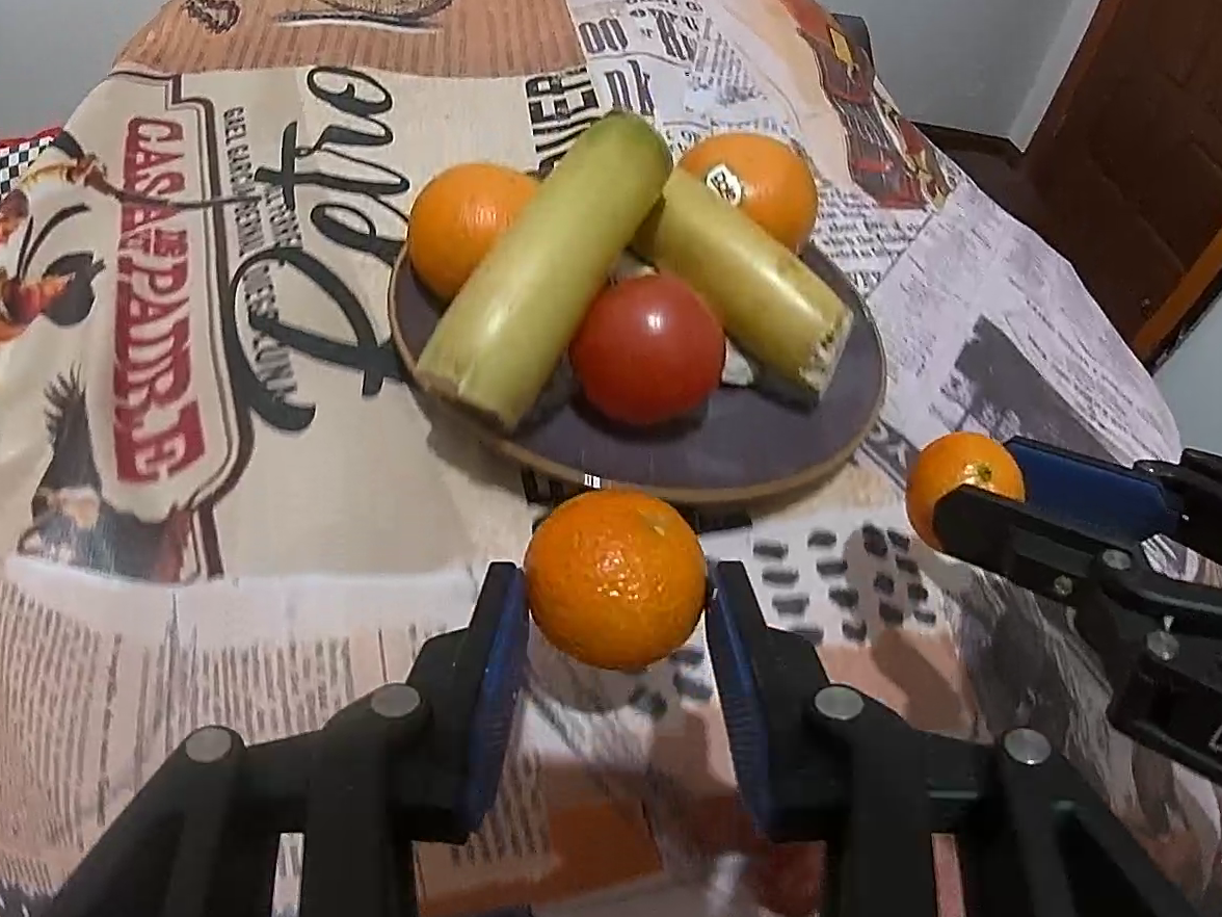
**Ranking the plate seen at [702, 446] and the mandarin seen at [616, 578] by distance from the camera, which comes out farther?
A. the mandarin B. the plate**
B

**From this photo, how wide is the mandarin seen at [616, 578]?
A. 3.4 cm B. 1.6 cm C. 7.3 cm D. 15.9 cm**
A

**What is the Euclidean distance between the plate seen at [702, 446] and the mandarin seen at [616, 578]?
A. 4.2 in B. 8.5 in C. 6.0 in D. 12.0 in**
A

